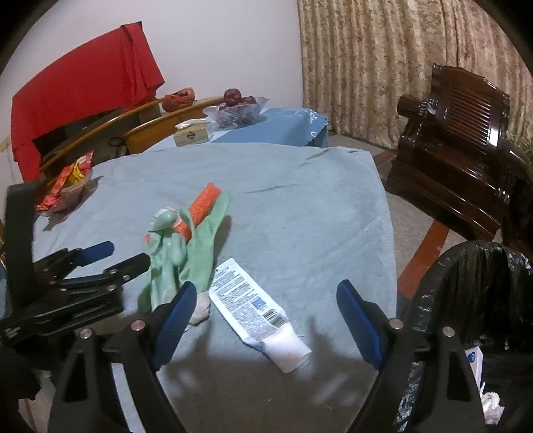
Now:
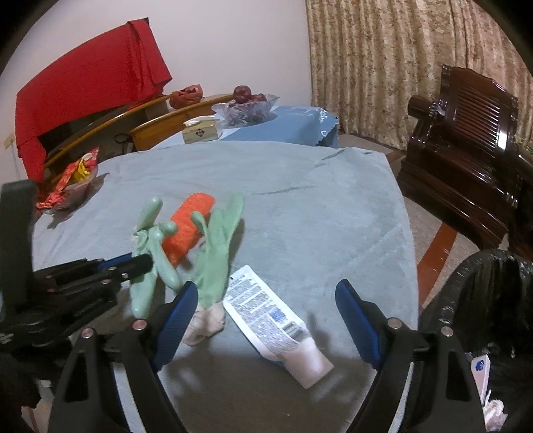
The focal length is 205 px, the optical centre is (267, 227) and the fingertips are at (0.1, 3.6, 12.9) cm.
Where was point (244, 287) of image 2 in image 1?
[228, 278]
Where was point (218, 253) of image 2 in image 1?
[203, 247]
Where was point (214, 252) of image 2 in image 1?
[200, 246]
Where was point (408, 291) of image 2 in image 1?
[387, 281]
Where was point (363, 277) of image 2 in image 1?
[344, 268]
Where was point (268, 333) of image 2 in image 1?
[249, 319]
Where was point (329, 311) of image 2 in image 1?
[310, 300]
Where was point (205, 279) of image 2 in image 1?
[191, 271]
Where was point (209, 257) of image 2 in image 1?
[195, 250]
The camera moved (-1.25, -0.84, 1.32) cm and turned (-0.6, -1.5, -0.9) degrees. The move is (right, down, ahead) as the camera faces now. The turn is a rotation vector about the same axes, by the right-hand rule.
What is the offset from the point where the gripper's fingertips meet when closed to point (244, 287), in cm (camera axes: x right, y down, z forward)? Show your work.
Match in image 1: (228, 278)
Lens distortion: small
With the camera's turn undone = (228, 278) rotated by (0.6, 1.5, 0.9) degrees = (233, 275)
Disparity in y = 275 - 287 = -12 px
Pixels from centre = 275 - 227 = 48 px
Depth = (focal length * move down - pixels from centre * move ahead) / disparity = (205 * (-0.84) - 48 * 1.32) / (-12) = (-172.2 - 63.36) / (-12) = -235.56 / (-12) = 19.6 cm
Right of the camera ~ -2.2 cm
Down from the camera ~ 6.0 cm
From the fingertips = (right, down, depth) - fingertips = (-2.2, 6.0, 19.6) - (0.1, 3.6, 12.9) = (-2.3, 2.4, 6.7) cm
Would closing now pinch that exact spot? no
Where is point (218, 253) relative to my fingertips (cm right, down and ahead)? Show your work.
Match in image 1: (203, 247)
Lens distortion: small
With the camera's turn undone = (203, 247) rotated by (0.6, 1.5, 0.9) degrees = (209, 244)
Disparity in x = 209 - 218 = -9 px, too small to triangulate
Estimated depth ~ 18.4 cm
Right of the camera ~ -4.5 cm
Down from the camera ~ 2.5 cm
From the fingertips = (right, down, depth) - fingertips = (-4.5, 2.5, 18.4) - (0.1, 3.6, 12.9) = (-4.6, -1.1, 5.5) cm
Would closing now pinch that exact spot? no
